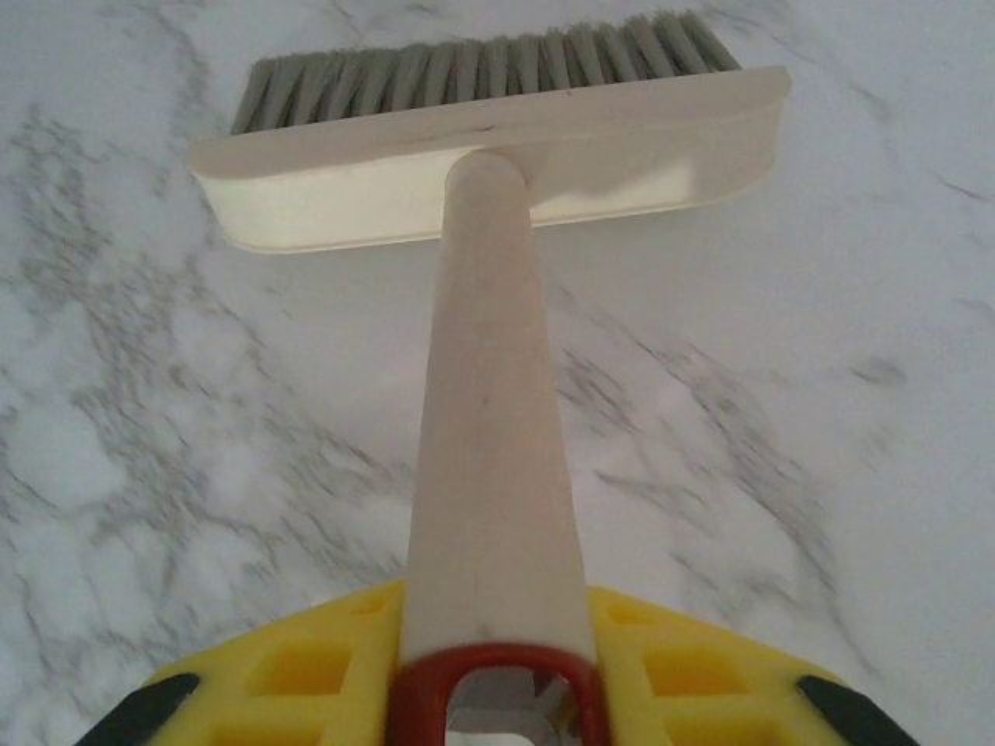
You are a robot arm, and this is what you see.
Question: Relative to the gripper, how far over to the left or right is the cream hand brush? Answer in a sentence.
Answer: The side-to-side move that centers the gripper on the cream hand brush is 0.3 cm to the left.

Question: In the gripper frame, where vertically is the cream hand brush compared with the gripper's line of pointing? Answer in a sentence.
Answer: In the gripper frame, the vertical correction needed to align with the cream hand brush is 6.1 cm up.

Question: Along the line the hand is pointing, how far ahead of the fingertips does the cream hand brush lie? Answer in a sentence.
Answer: The forward offset of the cream hand brush from the gripper's fingertips along the tool axis is 8.6 cm.

